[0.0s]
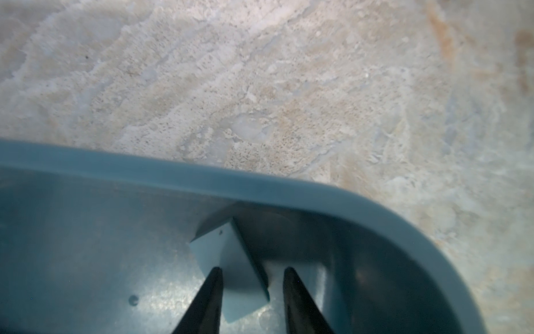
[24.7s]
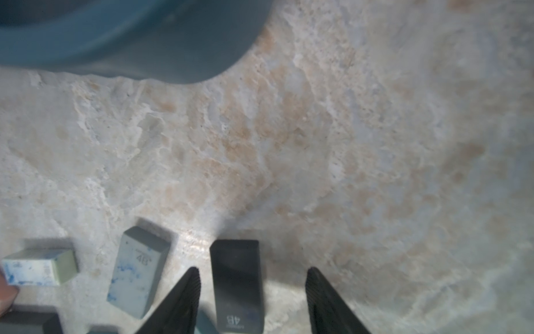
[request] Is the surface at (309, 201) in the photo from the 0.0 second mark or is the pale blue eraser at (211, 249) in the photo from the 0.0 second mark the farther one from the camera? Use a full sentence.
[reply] The pale blue eraser at (211, 249) in the photo from the 0.0 second mark is more distant.
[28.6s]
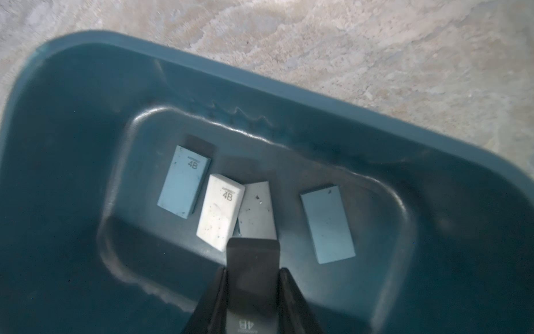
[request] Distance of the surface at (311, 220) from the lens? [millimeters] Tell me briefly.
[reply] It's about 131 millimeters away.
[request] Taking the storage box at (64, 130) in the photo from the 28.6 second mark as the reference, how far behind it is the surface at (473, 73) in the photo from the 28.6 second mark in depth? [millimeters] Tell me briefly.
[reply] Approximately 29 millimeters.
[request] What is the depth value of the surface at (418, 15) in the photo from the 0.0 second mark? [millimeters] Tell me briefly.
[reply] About 107 millimeters.
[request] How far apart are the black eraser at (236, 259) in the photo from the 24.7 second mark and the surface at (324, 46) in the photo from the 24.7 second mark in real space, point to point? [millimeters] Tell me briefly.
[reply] I get 101 millimeters.
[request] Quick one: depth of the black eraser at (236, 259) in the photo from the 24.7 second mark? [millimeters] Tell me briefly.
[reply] It's roughly 96 millimeters from the lens.
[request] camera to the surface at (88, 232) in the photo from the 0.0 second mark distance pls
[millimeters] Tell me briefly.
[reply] Somewhere near 100 millimeters.
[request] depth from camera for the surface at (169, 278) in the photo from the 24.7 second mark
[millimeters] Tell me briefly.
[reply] The depth is 112 millimeters.
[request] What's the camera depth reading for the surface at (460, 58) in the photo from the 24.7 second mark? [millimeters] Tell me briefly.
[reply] Maybe 84 millimeters.
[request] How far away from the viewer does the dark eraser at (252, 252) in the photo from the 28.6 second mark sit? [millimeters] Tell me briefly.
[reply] Roughly 87 millimeters.
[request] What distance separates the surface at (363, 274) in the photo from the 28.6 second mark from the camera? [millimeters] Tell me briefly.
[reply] 139 millimeters, roughly.
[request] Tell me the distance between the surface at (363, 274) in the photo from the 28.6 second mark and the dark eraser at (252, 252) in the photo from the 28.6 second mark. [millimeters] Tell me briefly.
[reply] My estimate is 96 millimeters.
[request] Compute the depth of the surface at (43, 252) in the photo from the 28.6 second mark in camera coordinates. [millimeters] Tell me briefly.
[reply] It's about 111 millimeters away.
